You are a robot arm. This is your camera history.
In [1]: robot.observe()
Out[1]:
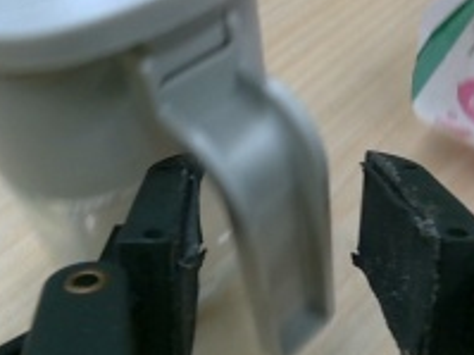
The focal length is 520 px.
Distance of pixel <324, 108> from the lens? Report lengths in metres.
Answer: 0.24 m
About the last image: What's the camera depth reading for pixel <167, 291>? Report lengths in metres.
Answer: 0.07 m
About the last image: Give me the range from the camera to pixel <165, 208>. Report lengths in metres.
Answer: 0.08 m
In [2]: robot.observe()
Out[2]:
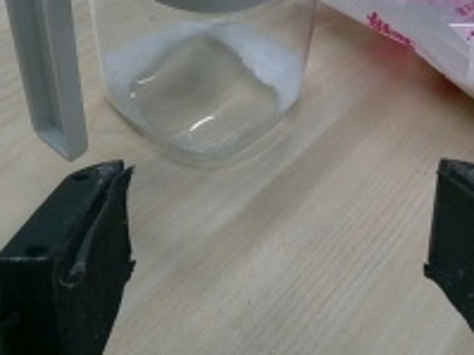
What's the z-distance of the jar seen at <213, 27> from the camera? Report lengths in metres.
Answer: 0.16 m
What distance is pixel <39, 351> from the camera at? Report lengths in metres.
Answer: 0.07 m
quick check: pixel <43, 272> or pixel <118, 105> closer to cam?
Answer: Pixel <43, 272>
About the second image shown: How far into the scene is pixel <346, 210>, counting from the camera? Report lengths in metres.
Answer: 0.19 m
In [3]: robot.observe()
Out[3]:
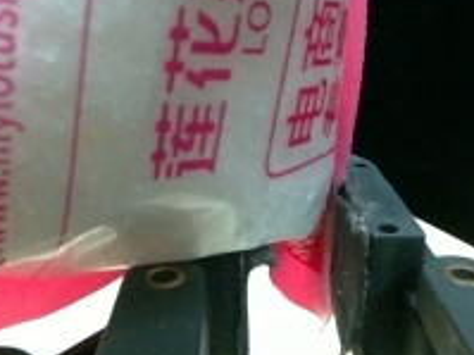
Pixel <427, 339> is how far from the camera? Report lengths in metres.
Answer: 0.07 m
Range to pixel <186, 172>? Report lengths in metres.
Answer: 0.07 m
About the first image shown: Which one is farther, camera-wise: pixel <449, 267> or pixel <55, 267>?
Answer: Pixel <55, 267>
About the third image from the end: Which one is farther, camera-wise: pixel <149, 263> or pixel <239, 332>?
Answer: Pixel <239, 332>
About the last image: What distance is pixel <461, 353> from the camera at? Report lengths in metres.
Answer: 0.06 m
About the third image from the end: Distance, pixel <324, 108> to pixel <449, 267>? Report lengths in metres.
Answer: 0.17 m
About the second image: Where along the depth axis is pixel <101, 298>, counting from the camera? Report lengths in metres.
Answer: 0.08 m
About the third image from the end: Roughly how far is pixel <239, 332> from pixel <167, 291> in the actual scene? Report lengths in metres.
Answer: 0.10 m
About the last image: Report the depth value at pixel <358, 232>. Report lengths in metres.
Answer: 0.08 m
